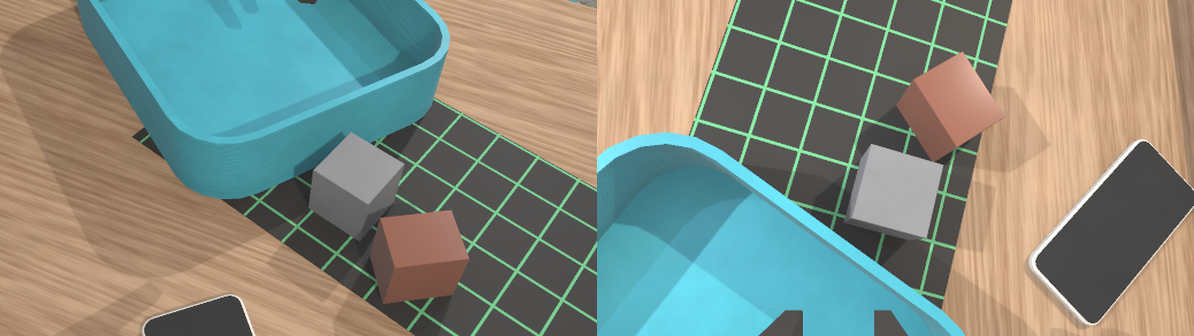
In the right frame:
### According to the camera on the gripper, do we move up or down to point at the block at (x=894, y=193)? Tell me briefly.
Up, as the camera sees it.

### What's the sideways correction so the jaws line up with the phone at (x=1112, y=231)? Answer in a sentence.
It comes to 21.6 centimetres right.

### find the forward offset of the phone at (x=1112, y=231) from the fingertips along the gripper's axis
Answer in a sentence.
It's 19.5 centimetres.

